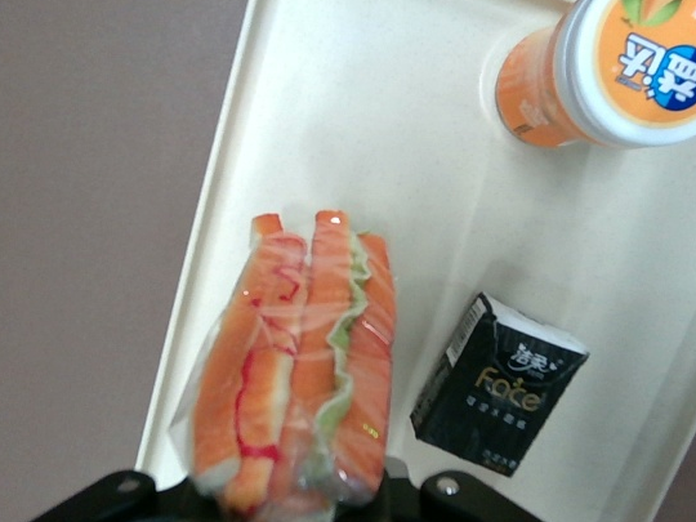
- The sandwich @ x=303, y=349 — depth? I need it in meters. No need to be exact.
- 0.12 meters
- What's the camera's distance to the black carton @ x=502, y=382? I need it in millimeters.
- 222 millimeters
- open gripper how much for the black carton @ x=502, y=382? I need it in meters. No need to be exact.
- 0.05 meters
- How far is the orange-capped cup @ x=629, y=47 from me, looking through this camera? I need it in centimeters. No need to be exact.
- 14 centimeters
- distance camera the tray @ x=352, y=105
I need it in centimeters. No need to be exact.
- 22 centimeters
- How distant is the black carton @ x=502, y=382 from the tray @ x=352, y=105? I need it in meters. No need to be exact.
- 0.14 meters
